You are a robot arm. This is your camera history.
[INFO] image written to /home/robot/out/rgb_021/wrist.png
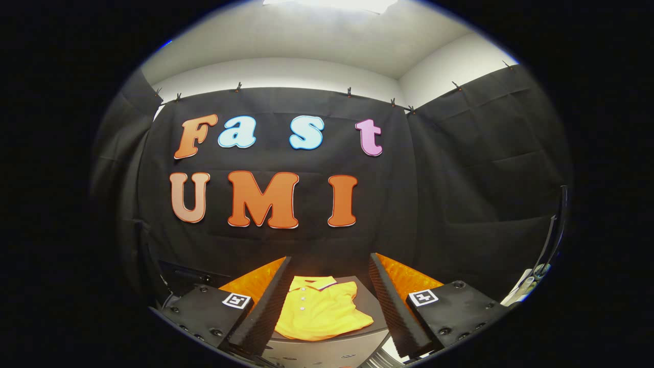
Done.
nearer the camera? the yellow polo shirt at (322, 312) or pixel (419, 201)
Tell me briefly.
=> It looks like the yellow polo shirt at (322, 312) is nearer.
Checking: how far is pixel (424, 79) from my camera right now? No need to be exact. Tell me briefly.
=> Approximately 129 centimetres.
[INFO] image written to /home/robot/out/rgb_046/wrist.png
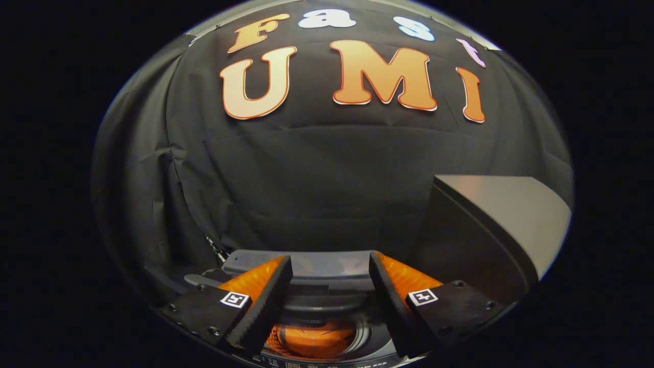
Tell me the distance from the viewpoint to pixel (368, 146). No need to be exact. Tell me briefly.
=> Estimated at 54 centimetres.
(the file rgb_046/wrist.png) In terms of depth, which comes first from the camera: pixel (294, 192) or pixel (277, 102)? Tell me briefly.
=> I'd say pixel (277, 102).
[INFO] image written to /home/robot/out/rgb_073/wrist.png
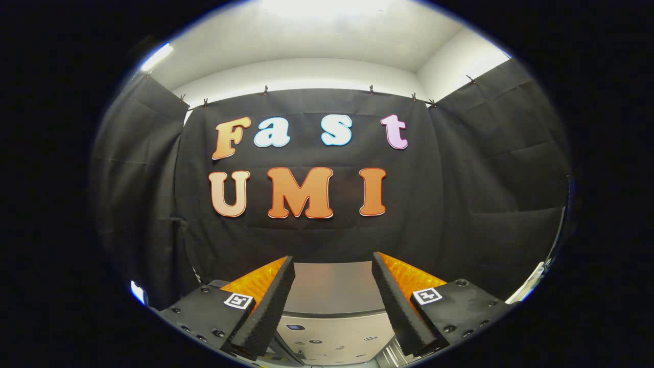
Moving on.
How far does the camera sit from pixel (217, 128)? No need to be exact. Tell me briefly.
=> Somewhere near 93 centimetres.
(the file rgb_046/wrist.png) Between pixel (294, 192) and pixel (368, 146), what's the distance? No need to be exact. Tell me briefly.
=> It's about 33 centimetres.
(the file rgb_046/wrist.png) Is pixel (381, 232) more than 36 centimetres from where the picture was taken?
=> yes
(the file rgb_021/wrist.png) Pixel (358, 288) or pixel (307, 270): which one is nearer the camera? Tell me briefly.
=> Pixel (358, 288).
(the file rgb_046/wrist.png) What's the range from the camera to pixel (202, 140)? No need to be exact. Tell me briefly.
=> It's 53 centimetres away.
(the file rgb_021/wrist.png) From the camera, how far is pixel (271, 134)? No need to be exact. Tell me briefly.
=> The camera is 84 centimetres from pixel (271, 134).
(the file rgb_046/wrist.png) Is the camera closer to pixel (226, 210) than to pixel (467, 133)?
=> no
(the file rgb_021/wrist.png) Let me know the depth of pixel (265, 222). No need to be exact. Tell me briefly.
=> 78 centimetres.
